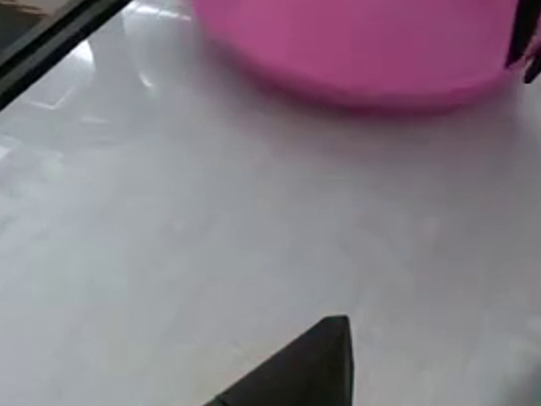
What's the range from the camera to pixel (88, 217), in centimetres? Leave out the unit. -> 27.2
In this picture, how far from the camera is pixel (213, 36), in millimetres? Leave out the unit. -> 334
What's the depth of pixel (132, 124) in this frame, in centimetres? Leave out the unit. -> 30.9
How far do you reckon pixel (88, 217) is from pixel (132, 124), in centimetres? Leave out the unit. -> 5.6
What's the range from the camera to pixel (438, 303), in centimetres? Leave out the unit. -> 23.9
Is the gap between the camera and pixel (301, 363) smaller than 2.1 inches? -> No.
